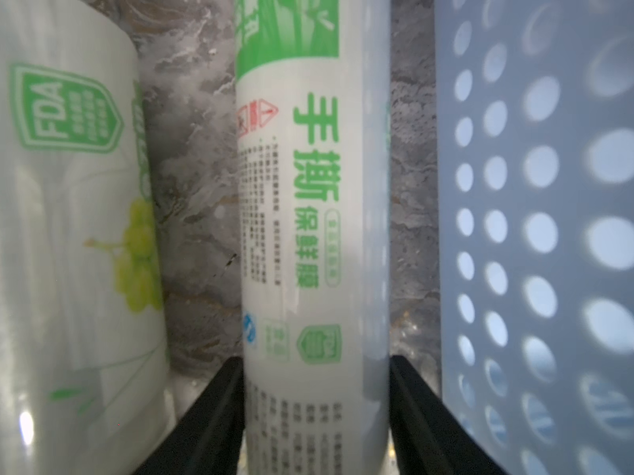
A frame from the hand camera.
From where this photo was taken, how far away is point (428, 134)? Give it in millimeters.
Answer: Around 104 millimeters.
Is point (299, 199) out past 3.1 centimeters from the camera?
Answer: Yes.
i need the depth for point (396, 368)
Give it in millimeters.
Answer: Around 88 millimeters.
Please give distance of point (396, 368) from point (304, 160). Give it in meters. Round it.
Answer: Around 0.07 meters.
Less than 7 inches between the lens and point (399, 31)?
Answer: Yes.
